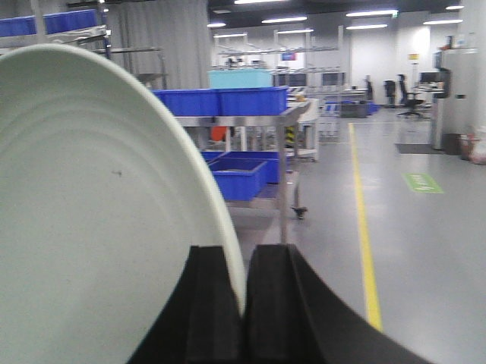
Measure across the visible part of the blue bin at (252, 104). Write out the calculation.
Actual size ≈ 12.9 cm
Endpoints: (252, 88), (253, 115)
Apparent size = √((253 - 252)² + (115 - 88)²) = 27 px
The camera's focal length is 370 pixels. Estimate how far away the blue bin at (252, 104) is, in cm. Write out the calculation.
Depth = focal length · actual size / apparent size = 370 · 12.9 / 27 = 176.8 cm
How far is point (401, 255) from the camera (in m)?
2.183
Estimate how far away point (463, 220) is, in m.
2.583
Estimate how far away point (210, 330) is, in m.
0.080
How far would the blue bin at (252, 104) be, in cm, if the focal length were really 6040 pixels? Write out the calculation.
Depth = focal length · actual size / apparent size = 6040 · 12.9 / 27 = 2885.8 cm
